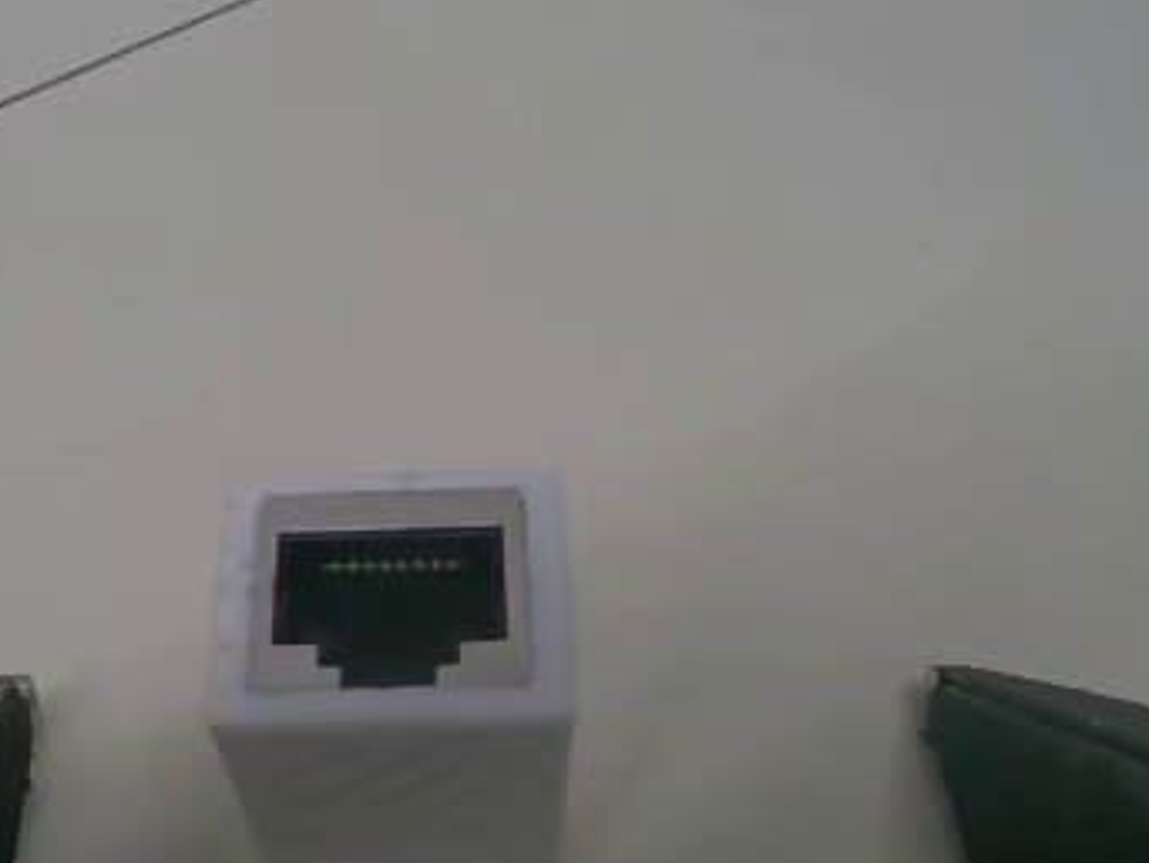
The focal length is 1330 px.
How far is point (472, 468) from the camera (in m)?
0.12
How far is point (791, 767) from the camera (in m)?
0.10
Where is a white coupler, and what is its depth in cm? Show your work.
Pixel: (394, 710)
Endpoints: (216, 711), (572, 711)
Apparent span = 572 - 216 = 356 px
Physical span: about 2.0 cm
Depth = focal length * physical span / apparent span = 1330 * 2.0 / 356 = 7.5 cm
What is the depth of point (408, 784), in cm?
8.2
